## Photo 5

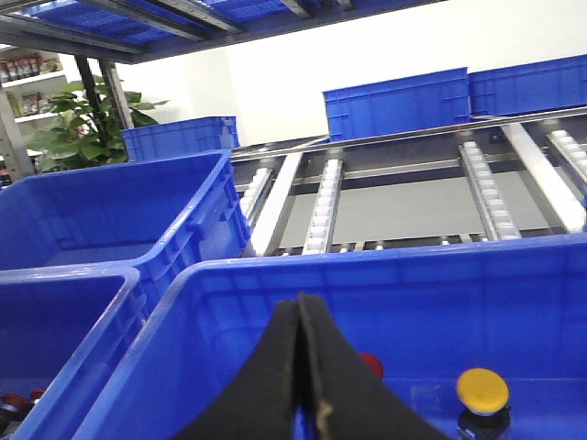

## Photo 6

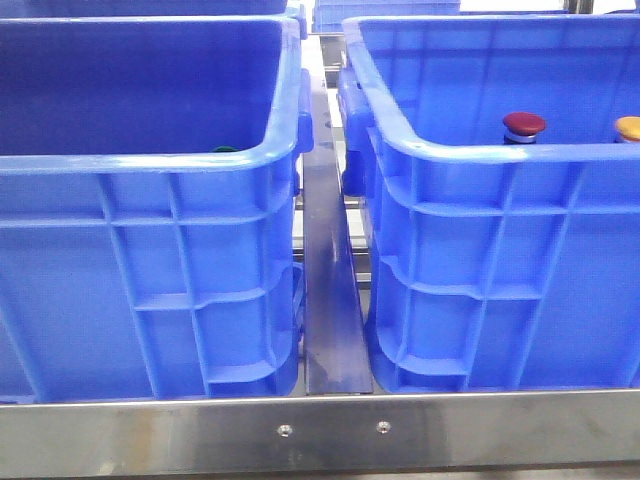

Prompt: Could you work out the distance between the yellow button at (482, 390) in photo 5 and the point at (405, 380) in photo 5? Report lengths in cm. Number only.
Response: 11.9

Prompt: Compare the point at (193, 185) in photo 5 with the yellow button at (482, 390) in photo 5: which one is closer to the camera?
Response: yellow button at (482, 390) in photo 5

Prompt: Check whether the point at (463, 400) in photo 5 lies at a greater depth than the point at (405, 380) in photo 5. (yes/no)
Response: no

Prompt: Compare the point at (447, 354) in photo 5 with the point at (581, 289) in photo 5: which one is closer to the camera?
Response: point at (581, 289) in photo 5

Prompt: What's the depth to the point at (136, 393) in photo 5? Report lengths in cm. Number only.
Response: 34.7

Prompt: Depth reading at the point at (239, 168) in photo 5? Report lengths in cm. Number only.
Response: 113.4

